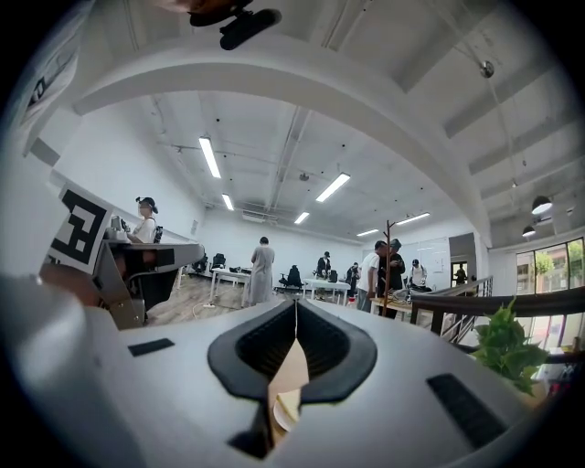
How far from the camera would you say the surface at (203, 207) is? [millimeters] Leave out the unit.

5248

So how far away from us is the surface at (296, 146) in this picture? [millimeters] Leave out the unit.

2596

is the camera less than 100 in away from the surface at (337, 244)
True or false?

False

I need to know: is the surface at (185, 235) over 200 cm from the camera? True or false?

True

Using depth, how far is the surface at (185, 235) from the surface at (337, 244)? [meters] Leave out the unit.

6.634

